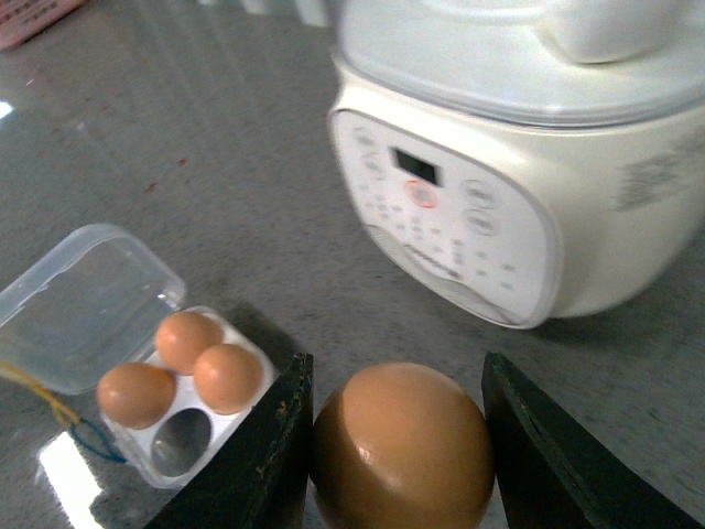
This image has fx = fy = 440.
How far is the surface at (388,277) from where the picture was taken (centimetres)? 34.0 cm
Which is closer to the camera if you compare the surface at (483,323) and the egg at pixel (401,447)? the egg at pixel (401,447)
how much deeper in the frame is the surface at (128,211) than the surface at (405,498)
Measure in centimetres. 41.5 cm
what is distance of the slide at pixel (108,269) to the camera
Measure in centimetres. slide not visible
